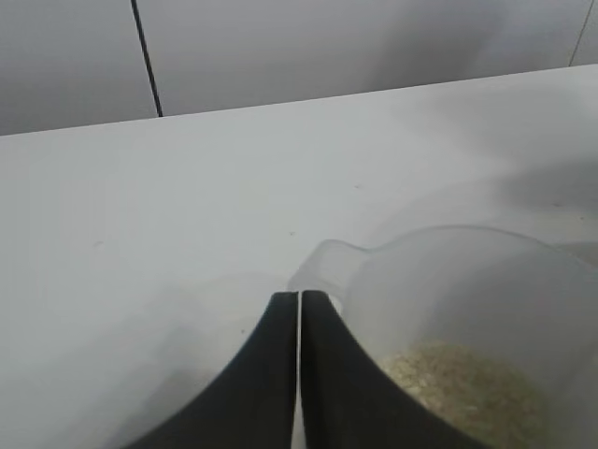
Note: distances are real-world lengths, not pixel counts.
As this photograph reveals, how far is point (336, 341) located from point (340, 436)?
32 millimetres

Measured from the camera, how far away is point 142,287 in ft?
0.751

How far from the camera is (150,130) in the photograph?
0.338m

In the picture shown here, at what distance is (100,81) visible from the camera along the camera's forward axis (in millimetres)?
364

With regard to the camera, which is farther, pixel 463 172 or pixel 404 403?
pixel 463 172

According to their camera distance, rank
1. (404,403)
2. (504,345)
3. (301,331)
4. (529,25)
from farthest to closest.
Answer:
(529,25) → (504,345) → (301,331) → (404,403)

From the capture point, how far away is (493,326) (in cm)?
20.8

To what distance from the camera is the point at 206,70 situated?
1.249 feet

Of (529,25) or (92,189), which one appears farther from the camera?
(529,25)

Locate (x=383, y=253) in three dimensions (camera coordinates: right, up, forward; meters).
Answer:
(0.039, -0.021, 0.246)

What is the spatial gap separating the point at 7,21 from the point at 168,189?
0.167 metres

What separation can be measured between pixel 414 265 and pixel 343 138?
0.119 meters

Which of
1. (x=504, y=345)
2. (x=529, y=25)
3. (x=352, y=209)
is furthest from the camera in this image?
(x=529, y=25)

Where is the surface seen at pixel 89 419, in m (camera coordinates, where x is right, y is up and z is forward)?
(-0.081, -0.078, 0.182)

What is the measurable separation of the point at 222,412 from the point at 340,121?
29.6cm

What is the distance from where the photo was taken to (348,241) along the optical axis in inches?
9.93

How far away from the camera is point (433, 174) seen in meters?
0.297

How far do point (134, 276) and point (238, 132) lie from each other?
138 millimetres

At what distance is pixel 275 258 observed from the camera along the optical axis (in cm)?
24.3

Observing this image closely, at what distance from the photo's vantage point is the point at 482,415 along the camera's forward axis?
0.177 meters

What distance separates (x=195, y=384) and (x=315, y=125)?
0.203 meters

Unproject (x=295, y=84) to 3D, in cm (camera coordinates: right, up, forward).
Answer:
(-0.9, 10.8, 41.0)

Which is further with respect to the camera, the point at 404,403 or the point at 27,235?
the point at 27,235
